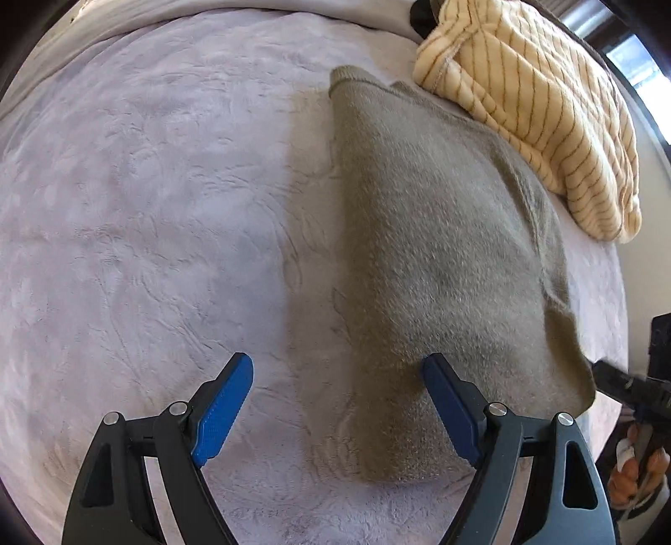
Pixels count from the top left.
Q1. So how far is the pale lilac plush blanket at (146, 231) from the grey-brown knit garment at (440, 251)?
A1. 18.3 cm

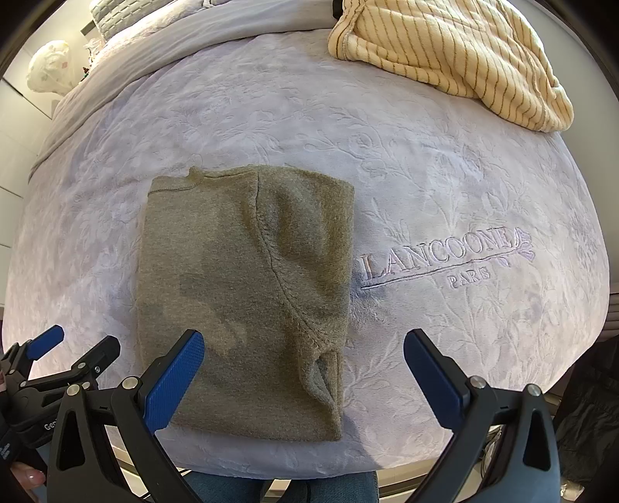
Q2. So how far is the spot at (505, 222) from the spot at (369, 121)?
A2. 21.7 cm

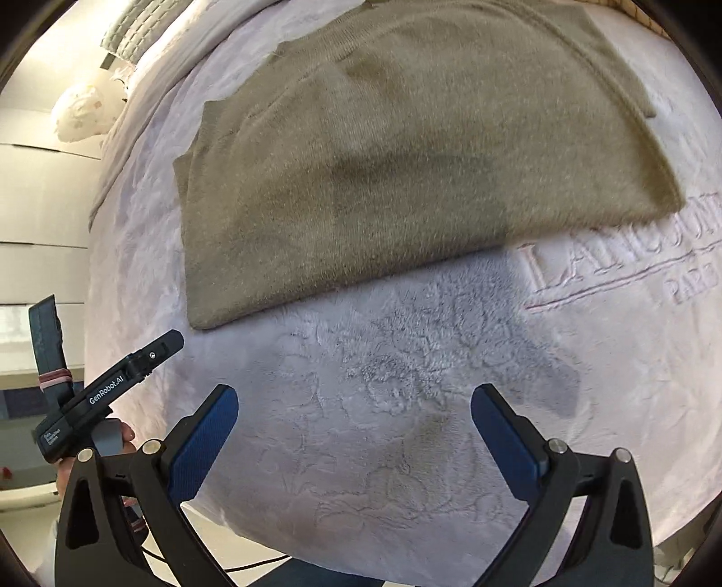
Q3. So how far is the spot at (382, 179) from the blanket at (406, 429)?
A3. 14.5 cm

